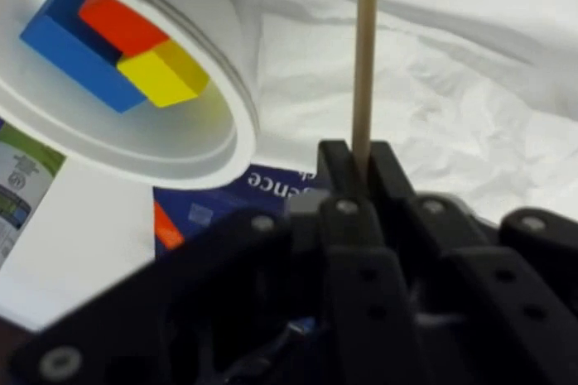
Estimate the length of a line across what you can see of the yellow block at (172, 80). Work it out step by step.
Real size ≈ 2.9 cm
Edge pixels: (144, 53), (191, 99)
Size in pixels = √((191 − 144)² + (99 − 53)²) = 66 px
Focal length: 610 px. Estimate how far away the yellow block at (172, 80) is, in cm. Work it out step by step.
Distance = focal length × real size / size in pixels = 610 × 2.9 / 66 = 26.8 cm
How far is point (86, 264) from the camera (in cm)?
74.5
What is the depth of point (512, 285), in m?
0.095
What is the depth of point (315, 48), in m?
0.264
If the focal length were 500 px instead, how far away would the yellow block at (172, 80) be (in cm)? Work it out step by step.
Distance = focal length × real size / size in pixels = 500 × 2.9 / 66 = 22.0 cm
